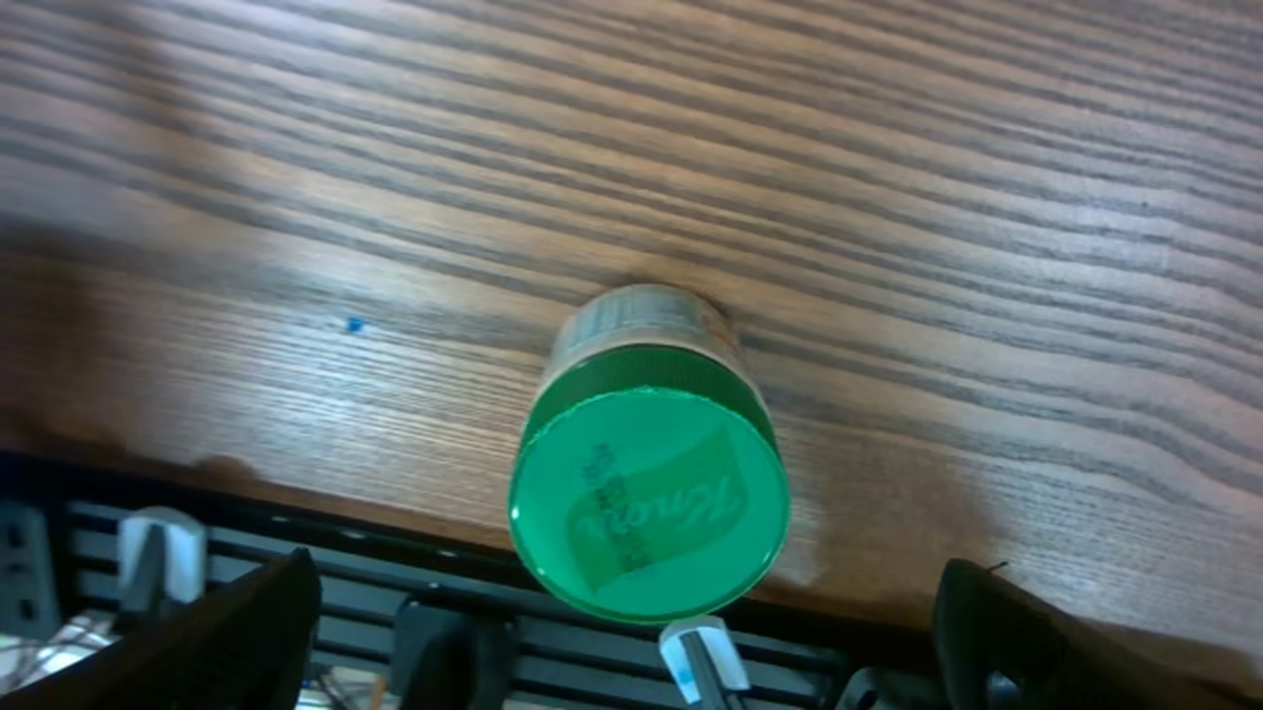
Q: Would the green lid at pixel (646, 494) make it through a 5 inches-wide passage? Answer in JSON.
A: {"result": true}
